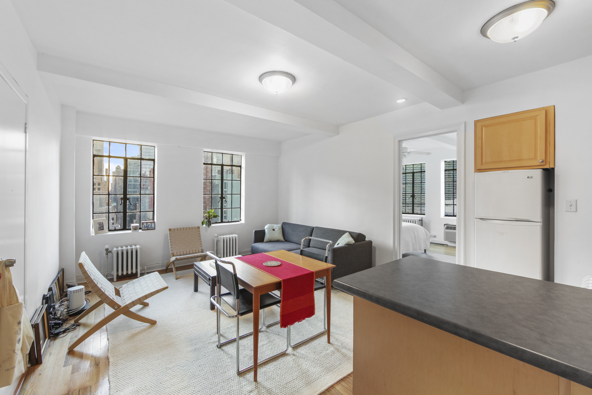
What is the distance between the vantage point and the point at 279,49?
232 cm

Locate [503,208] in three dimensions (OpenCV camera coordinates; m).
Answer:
(2.18, 0.11, 2.75)

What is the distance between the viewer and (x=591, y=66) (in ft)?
7.88

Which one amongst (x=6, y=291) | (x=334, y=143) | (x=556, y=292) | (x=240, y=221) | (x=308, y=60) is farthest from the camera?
(x=240, y=221)

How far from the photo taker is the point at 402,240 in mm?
4762

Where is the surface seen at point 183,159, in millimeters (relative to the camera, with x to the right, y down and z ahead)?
(-2190, -728, 5066)

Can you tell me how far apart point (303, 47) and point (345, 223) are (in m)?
3.22

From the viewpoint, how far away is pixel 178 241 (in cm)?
481

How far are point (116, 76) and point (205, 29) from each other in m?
1.34

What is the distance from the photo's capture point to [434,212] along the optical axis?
735cm

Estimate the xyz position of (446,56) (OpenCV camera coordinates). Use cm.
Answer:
(140, -131, 243)

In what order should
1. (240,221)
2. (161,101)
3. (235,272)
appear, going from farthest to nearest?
(240,221)
(161,101)
(235,272)

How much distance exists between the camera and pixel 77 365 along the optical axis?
2.19 metres

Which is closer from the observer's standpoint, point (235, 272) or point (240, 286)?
point (235, 272)

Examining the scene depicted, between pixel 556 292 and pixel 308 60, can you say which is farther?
pixel 308 60

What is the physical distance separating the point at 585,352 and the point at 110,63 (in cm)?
358

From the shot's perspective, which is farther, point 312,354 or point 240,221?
point 240,221

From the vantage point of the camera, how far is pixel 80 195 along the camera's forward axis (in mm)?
4137

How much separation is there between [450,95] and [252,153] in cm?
406

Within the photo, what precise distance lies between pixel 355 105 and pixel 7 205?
3697 mm

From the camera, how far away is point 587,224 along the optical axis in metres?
2.44

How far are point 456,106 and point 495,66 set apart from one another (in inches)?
27.6

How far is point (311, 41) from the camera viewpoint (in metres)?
1.92
